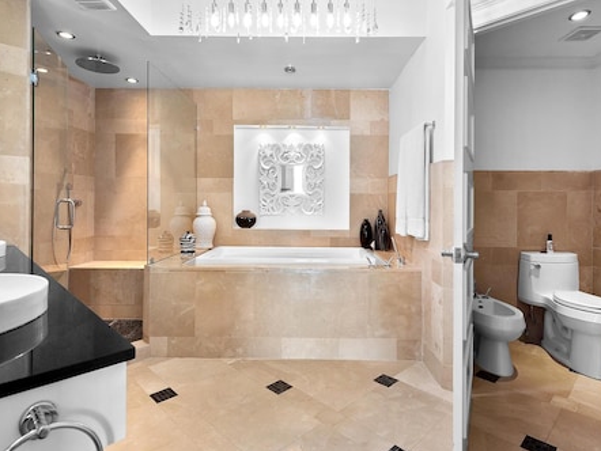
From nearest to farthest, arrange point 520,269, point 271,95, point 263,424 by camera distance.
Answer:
point 263,424, point 520,269, point 271,95

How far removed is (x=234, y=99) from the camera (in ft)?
11.6

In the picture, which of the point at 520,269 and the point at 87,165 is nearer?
the point at 520,269

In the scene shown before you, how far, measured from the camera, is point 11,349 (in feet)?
2.13

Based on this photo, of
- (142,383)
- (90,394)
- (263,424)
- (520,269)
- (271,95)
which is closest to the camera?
(90,394)

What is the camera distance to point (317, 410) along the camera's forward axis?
77.2 inches

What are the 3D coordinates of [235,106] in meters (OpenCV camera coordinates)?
(-0.66, -1.24, 3.53)

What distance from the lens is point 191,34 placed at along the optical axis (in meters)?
2.37

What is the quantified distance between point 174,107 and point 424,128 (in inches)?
85.5

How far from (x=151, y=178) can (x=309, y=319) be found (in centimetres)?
169

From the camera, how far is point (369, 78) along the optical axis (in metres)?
3.10

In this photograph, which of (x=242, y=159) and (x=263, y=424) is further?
(x=242, y=159)

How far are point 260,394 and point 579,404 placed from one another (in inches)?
71.1

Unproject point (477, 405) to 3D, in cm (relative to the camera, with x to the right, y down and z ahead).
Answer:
(99, 99, 200)

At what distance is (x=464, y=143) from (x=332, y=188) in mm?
2250

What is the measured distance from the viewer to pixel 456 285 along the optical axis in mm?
1385

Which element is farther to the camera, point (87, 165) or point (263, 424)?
point (87, 165)

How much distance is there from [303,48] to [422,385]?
2.44m

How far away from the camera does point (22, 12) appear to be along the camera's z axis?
2.00m

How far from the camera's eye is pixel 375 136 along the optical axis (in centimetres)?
348

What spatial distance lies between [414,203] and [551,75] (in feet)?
5.51

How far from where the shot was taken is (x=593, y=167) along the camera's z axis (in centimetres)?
275

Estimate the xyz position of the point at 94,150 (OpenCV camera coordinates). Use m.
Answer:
(-2.10, -0.79, 3.60)
